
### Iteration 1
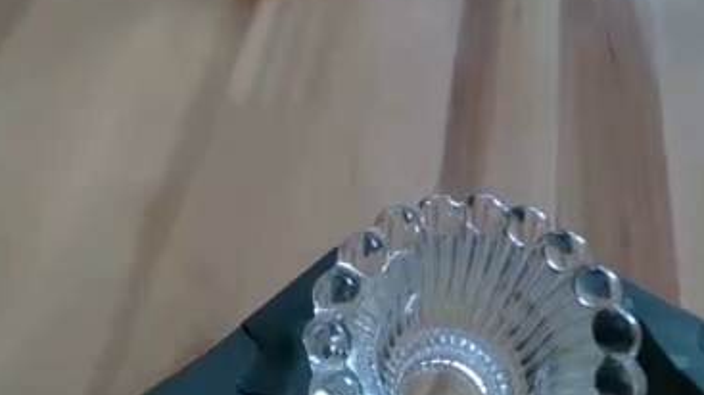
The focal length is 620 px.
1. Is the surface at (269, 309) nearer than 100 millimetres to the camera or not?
yes
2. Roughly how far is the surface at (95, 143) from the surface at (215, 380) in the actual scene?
198 millimetres
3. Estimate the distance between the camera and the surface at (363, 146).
239 millimetres

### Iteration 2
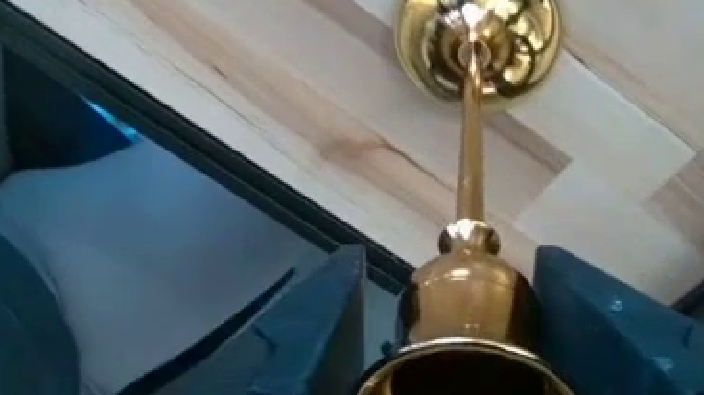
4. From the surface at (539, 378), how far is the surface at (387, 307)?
258 millimetres

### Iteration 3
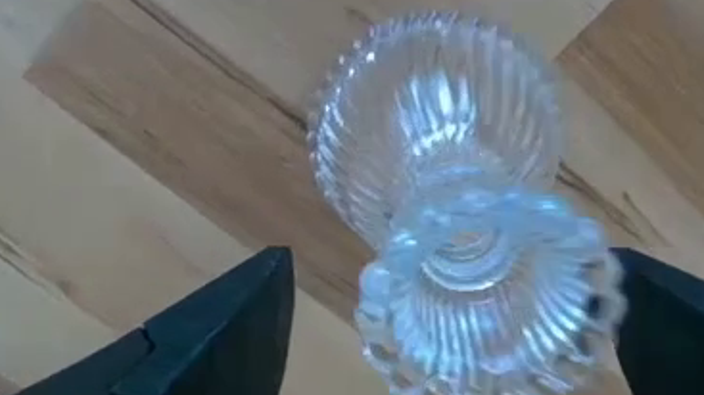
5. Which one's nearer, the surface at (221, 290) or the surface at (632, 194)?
the surface at (221, 290)

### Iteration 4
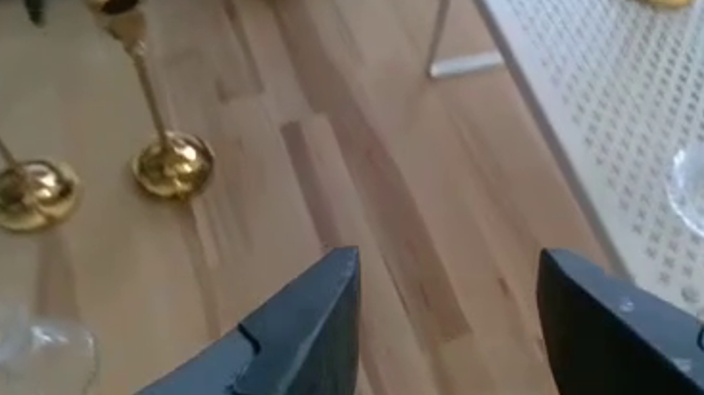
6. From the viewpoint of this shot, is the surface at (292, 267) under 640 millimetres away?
yes
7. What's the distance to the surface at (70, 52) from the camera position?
594 millimetres
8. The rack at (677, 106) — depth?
406 millimetres
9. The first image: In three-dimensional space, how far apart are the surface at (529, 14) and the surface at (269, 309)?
235 millimetres

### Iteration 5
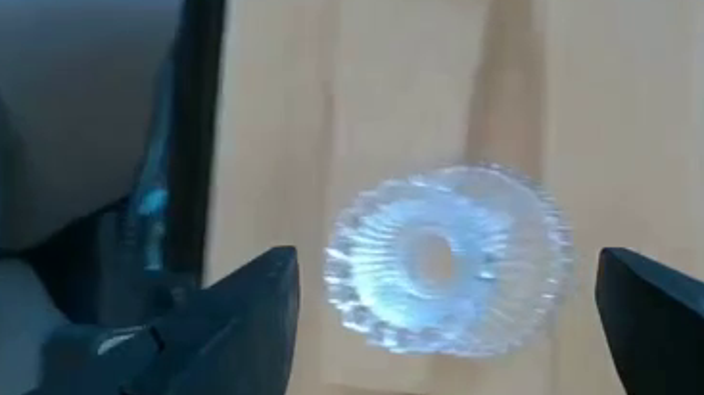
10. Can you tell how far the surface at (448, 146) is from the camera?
231 millimetres
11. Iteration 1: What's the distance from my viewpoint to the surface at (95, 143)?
240 millimetres
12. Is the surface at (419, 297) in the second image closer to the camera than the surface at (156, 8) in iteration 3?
yes

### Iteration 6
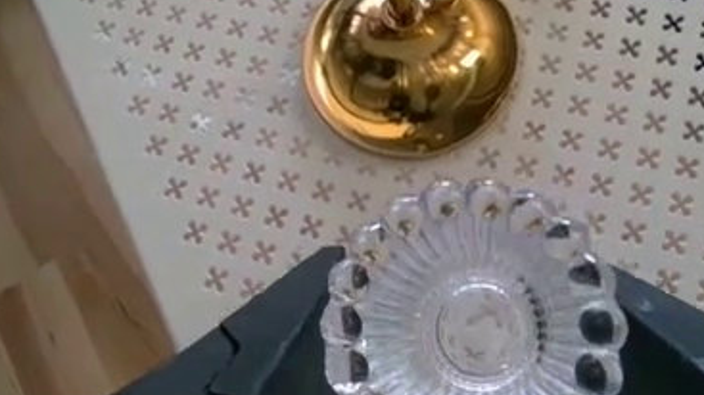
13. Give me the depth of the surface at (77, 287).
366 millimetres
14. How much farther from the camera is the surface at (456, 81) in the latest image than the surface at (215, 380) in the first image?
112 millimetres
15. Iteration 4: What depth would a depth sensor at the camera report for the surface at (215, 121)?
566 millimetres
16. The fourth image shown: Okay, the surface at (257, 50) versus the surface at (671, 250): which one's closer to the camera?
the surface at (671, 250)
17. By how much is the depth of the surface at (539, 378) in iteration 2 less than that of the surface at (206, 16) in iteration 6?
123 millimetres
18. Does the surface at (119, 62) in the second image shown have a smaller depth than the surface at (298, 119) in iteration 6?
no
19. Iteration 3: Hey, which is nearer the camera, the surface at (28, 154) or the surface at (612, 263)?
the surface at (612, 263)
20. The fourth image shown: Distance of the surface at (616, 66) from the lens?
419 millimetres
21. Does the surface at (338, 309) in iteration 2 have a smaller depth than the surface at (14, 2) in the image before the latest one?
yes
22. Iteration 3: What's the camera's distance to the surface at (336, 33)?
171 millimetres
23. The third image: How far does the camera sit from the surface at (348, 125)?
173 millimetres
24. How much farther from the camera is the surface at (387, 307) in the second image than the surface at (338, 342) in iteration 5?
104 millimetres
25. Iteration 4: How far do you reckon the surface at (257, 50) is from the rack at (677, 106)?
382 millimetres
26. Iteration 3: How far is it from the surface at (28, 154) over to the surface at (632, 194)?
181 millimetres
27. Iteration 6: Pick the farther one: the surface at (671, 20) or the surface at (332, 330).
the surface at (671, 20)
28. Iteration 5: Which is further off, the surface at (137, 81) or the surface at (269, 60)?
the surface at (137, 81)
